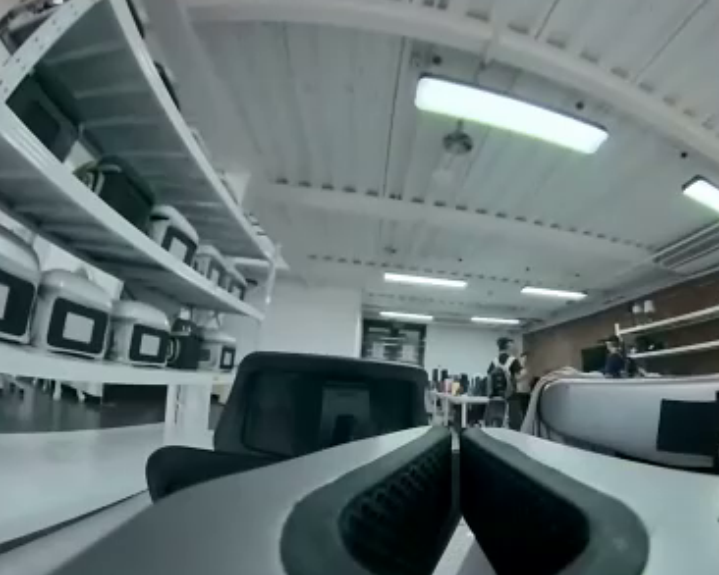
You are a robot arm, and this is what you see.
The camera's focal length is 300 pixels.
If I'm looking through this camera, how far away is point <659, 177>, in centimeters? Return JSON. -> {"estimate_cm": 167.5}
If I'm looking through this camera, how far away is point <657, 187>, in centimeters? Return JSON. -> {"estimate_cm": 178.5}
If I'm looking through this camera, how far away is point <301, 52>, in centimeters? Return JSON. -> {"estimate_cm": 163.8}
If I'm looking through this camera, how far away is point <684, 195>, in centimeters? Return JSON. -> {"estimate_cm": 171.2}
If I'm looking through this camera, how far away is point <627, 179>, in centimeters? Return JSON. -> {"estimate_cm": 186.2}
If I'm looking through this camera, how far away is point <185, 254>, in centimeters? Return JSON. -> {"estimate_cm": 138.9}
